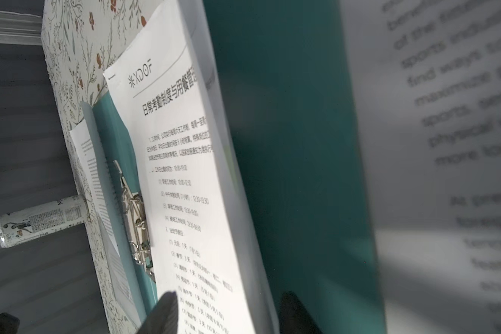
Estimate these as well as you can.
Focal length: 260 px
Q1. Which way is the metal clip from the fingertips, left or right, and how far?
a: right: 8.6 centimetres
b: left: 8.6 centimetres
A1. b

Q2. How far does the arm still need to advance before the fingertips are even with the metal clip?
a: 57.6 centimetres
b: 27.7 centimetres
c: 6.4 centimetres
d: 13.4 centimetres
A2. d

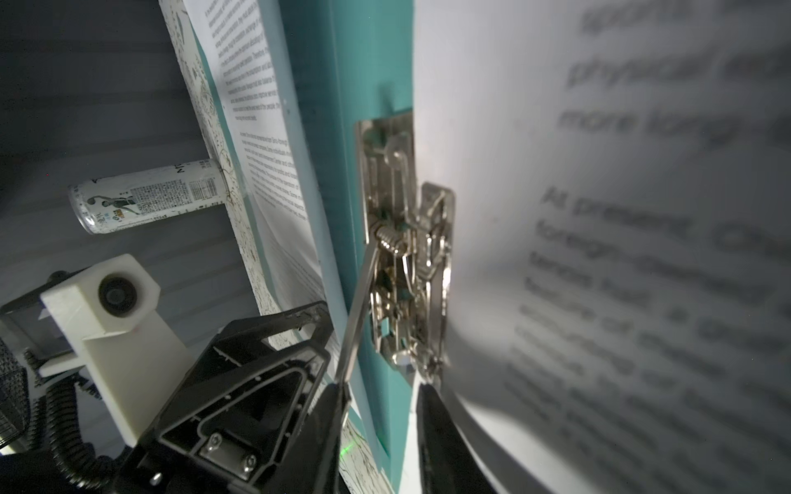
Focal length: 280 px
Q3. Which way is the can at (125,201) from the fingertips, left or right, and how far?
a: right: 28.2 centimetres
b: left: 28.2 centimetres
A3. b

Q4. How far does the arm still need to advance before the fingertips are even with the metal clip?
A4. 0.8 centimetres

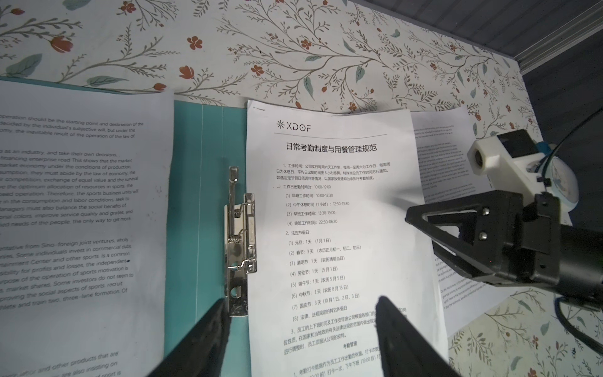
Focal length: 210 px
Q5. Which way is the sheet at (86,145) from the fingertips, left or right, and how far?
a: right: 19.0 centimetres
b: left: 19.0 centimetres
A5. b

Q6. How far does the arm still need to advance before the fingertips are even with the sheet at (86,145)?
a: 25.5 centimetres
b: 12.6 centimetres
A6. b

